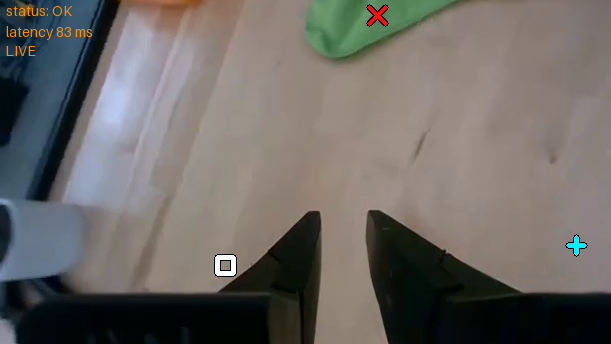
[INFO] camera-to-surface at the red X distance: 0.297 m.
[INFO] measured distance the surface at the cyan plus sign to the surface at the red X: 0.236 m.
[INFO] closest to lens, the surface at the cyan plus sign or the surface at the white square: The surface at the cyan plus sign.
